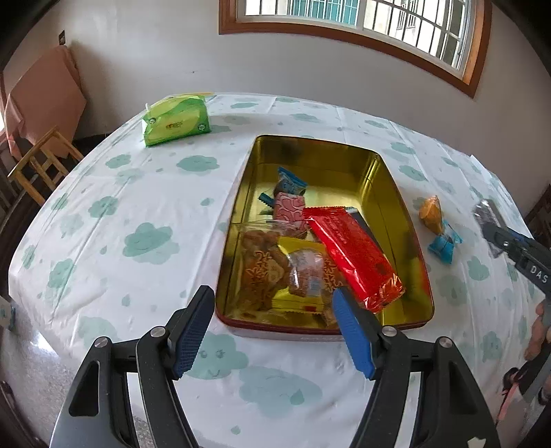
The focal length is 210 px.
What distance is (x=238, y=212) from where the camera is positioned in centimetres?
19.8

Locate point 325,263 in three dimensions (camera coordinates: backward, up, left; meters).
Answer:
(-0.176, -0.025, -0.044)

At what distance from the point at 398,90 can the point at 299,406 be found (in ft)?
4.442

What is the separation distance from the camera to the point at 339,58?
0.796 m

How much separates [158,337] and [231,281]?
10.2cm

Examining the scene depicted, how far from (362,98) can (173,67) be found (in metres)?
1.206

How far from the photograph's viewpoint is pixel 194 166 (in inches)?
11.69

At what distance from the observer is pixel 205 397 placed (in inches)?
5.09

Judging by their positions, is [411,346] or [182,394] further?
[182,394]

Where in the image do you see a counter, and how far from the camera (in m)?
(103, 214), 0.234 m

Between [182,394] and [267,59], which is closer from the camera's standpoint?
[182,394]

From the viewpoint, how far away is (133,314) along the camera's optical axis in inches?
6.46

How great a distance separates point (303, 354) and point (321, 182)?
0.721 ft

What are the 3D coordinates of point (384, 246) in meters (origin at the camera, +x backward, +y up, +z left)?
(-0.226, -0.015, -0.130)

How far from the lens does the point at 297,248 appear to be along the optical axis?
169mm

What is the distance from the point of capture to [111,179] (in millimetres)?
281

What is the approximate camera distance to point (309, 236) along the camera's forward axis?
0.192m

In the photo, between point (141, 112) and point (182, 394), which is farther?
point (141, 112)
